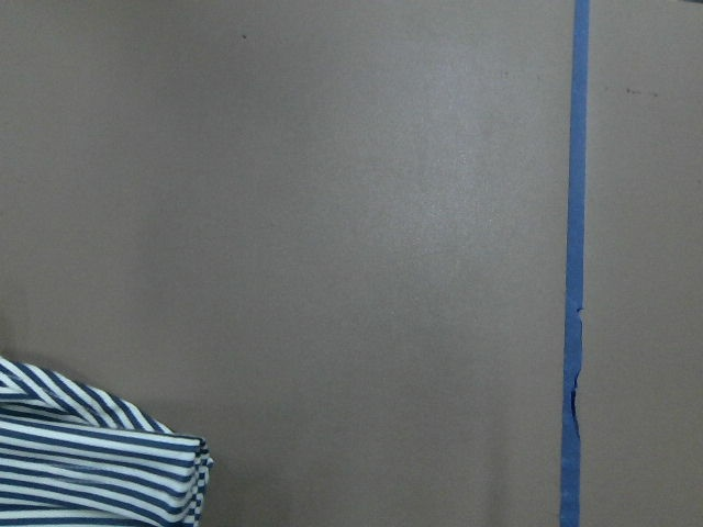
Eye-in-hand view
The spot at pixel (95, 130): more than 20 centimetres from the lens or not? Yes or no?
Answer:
yes
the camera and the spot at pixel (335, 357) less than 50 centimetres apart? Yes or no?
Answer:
yes
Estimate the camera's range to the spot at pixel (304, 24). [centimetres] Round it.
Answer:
Close to 33 centimetres.
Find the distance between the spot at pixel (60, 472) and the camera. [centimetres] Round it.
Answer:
24 centimetres or so.
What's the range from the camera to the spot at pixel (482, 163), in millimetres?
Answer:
About 308 millimetres.
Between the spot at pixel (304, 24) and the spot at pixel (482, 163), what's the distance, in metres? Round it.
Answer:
I get 0.15 metres.
